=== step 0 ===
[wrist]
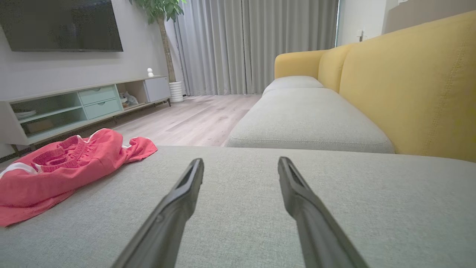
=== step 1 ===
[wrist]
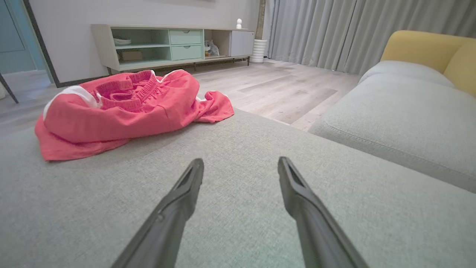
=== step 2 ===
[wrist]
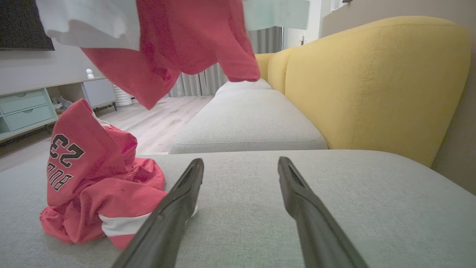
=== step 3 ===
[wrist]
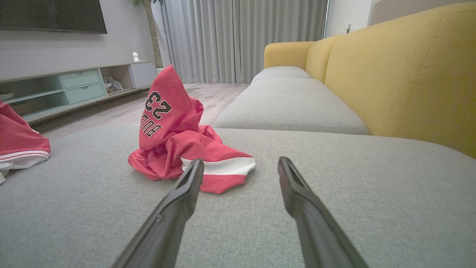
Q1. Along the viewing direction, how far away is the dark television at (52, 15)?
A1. The picture puts the dark television at (52, 15) at a depth of 170 centimetres.

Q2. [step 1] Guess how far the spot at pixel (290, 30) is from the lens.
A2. The camera is separated from the spot at pixel (290, 30) by 330 centimetres.

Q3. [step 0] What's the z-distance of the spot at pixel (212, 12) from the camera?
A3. In camera coordinates, the spot at pixel (212, 12) has a depth of 330 centimetres.

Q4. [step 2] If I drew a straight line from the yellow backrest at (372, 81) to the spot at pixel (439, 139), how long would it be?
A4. The yellow backrest at (372, 81) and the spot at pixel (439, 139) sit about 29 centimetres from each other.

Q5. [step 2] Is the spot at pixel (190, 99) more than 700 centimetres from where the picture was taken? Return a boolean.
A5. false

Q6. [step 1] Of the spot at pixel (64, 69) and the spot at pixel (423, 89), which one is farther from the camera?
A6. As for the spot at pixel (423, 89) and the spot at pixel (64, 69), the farther away is the spot at pixel (64, 69).

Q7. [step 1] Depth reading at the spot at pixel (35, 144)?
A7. The spot at pixel (35, 144) sits 27 centimetres from the camera.

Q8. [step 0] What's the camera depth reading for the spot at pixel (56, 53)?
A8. The camera is separated from the spot at pixel (56, 53) by 181 centimetres.

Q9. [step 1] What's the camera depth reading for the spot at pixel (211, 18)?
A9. The spot at pixel (211, 18) appears at a camera distance of 247 centimetres.

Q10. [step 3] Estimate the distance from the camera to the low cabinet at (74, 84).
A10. The low cabinet at (74, 84) is at a depth of 178 centimetres.

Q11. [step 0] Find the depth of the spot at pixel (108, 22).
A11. In camera coordinates, the spot at pixel (108, 22) has a depth of 221 centimetres.

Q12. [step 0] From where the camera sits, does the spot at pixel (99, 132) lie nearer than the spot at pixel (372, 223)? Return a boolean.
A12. false

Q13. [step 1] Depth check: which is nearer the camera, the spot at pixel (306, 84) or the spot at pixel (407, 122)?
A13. Between the spot at pixel (306, 84) and the spot at pixel (407, 122), the one more in the foreground is the spot at pixel (407, 122).

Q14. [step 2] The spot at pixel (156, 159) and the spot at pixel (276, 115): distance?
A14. A string stretched from the spot at pixel (156, 159) to the spot at pixel (276, 115) would measure 52 centimetres.

